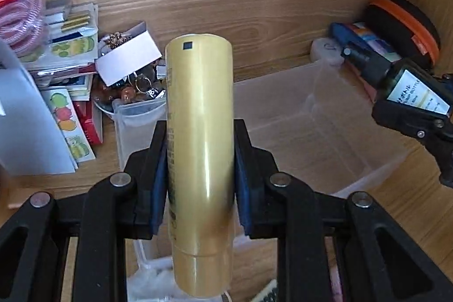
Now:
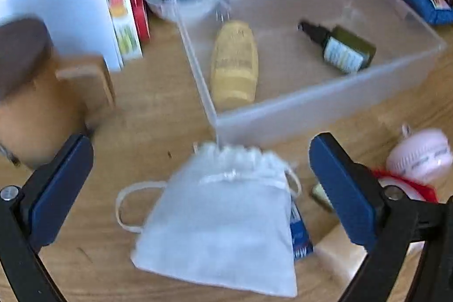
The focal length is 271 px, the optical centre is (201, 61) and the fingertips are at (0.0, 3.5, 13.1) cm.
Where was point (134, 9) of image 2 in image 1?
[83, 121]
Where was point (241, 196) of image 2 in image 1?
out of view
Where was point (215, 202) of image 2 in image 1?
out of view
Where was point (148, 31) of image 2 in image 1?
[100, 135]
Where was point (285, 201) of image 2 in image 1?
out of view
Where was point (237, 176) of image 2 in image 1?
out of view
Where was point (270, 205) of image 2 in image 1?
out of view
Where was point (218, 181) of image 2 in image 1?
out of view
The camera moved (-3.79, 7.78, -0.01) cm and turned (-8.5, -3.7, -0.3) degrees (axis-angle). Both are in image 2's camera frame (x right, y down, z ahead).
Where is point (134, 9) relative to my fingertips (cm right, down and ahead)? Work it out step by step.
Match in image 1: (83, 121)
Lens distortion: too large to triangulate
Estimated depth ≈ 28.0 cm
Right of the camera ≈ -7.1 cm
Down from the camera ≈ -5.5 cm
Offset = (right, down, depth) - fingertips = (-7.1, -5.5, 28.0) - (0.0, 3.5, 13.1) = (-7.1, -9.0, 14.9) cm
Between the fingers? no
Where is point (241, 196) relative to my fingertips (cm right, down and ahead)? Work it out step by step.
Match in image 1: out of view, so can't triangulate
Estimated depth ≈ 15.5 cm
Right of the camera ≈ 2.6 cm
Down from the camera ≈ 8.6 cm
Offset = (right, down, depth) - fingertips = (2.6, 8.6, 15.5) - (0.0, 3.5, 13.1) = (2.6, 5.1, 2.4) cm
Between the fingers? no
